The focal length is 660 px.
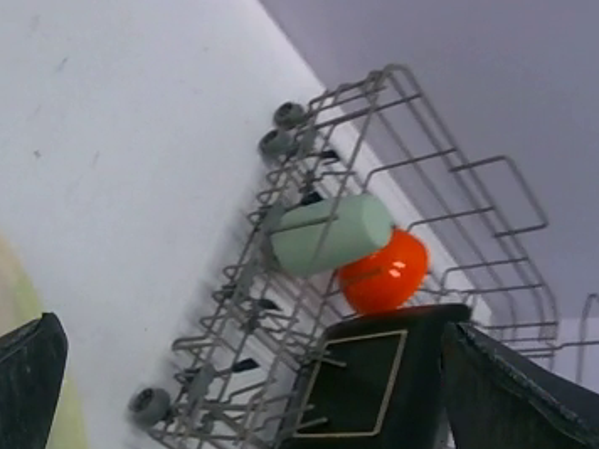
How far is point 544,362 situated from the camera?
107.3 cm

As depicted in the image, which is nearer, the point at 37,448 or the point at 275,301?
the point at 37,448

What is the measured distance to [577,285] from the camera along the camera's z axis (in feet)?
3.341

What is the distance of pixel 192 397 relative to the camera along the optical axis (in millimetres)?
527

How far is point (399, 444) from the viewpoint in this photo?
0.516 m

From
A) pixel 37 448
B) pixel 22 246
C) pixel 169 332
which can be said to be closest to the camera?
pixel 37 448

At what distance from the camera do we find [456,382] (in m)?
0.136

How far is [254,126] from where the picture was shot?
0.751 metres

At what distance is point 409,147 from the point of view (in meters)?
0.887

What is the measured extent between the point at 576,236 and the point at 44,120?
2.364 feet

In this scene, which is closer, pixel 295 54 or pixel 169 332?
pixel 169 332

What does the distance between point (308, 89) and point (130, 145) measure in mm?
296

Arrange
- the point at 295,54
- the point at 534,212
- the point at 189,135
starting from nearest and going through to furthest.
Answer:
1. the point at 189,135
2. the point at 295,54
3. the point at 534,212

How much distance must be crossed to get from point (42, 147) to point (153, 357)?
0.211 m

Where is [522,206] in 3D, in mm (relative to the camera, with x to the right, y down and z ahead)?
(306, -25, 917)

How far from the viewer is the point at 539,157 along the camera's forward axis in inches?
33.13

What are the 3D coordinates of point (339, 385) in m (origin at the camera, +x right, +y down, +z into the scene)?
(0.036, 0.149, 0.603)

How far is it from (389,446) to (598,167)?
0.491 m

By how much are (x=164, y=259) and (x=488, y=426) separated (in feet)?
1.758

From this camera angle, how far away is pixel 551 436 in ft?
0.293

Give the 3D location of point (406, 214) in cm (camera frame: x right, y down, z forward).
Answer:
(15.2, -1.4, 95.0)

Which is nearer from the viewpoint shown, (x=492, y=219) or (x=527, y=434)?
(x=527, y=434)

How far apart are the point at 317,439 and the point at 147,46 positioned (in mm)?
408
